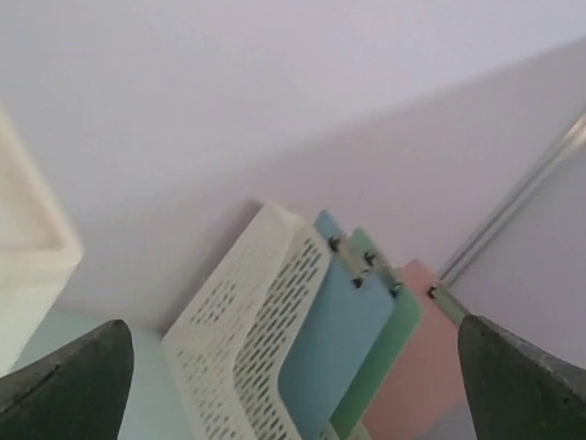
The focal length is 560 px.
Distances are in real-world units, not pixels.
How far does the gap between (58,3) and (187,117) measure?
0.589ft

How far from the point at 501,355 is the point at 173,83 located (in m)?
0.58

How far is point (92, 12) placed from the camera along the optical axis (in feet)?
1.85

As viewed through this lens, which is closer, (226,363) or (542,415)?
(542,415)

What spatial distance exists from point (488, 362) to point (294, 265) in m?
0.66

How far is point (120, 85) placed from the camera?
61.6 cm

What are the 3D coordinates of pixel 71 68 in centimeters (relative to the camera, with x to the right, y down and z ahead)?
(-22.5, -15.3, 58.4)

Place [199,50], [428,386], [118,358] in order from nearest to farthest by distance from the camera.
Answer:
[118,358] < [199,50] < [428,386]

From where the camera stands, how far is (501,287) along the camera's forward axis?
1.01 meters

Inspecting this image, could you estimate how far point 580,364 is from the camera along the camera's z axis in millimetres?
879

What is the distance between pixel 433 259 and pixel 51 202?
0.77 meters

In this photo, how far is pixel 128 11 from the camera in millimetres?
578

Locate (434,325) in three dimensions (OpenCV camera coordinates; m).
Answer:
(0.225, 0.168, 0.878)

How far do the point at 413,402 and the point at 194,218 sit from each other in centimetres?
43.5

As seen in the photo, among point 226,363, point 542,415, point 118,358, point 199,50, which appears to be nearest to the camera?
point 542,415

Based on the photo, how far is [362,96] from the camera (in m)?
0.76

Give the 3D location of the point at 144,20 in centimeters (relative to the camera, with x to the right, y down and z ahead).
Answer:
(-15.1, -20.2, 58.9)

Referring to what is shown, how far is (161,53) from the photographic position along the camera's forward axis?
2.015 feet

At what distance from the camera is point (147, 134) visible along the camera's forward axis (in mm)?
659

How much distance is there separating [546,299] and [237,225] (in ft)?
1.81

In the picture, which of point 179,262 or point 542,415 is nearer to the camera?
point 542,415

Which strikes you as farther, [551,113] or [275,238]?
[551,113]

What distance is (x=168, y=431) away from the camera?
677 millimetres
